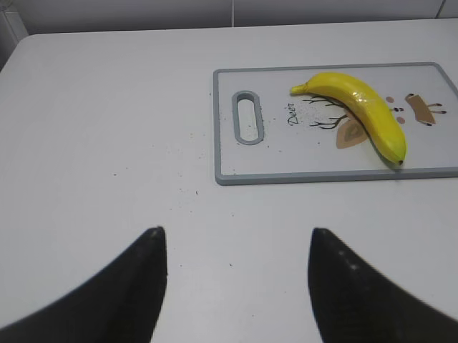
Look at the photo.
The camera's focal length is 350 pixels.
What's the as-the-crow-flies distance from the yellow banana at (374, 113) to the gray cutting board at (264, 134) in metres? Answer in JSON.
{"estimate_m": 0.142}
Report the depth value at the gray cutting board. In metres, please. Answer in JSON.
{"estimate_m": 0.472}
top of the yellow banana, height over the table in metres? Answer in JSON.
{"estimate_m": 0.039}
